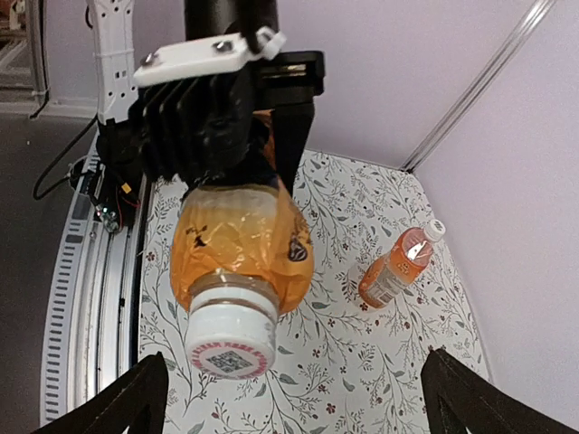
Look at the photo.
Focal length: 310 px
Which is at a greater distance from the camera, the surface at 83,208 or the surface at 222,81?
the surface at 83,208

what is distance of the surface at 343,82 to the camera
Roughly is fine. Write numbers in words.
sixty-five centimetres

For this image, determine the depth of the surface at 143,371. Roughly is fine. Write numbers in words.
eight centimetres

Could you estimate how far the surface at 48,228 is from the camera? Roughly is fine. Write numbers in words.
thirty-nine centimetres

